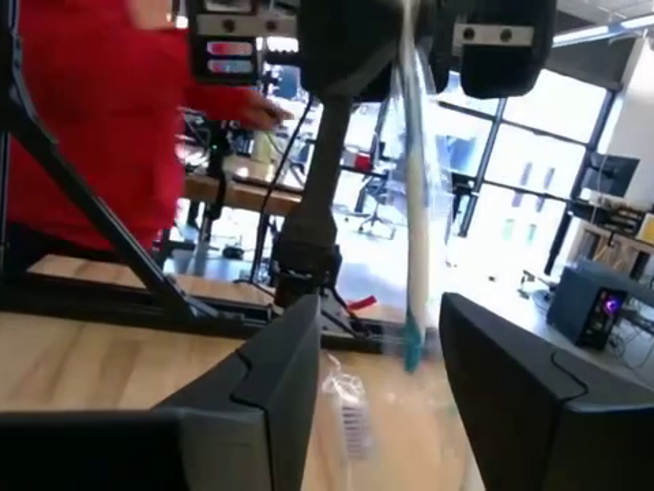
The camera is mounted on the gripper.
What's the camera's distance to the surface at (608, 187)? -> 140.8 inches.
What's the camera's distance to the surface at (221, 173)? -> 61.1 inches.
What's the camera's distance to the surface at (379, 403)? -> 19.5 inches.
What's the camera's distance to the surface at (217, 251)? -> 112.9 inches.
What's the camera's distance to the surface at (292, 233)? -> 21.7 inches.
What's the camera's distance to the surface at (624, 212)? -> 132.5 inches.
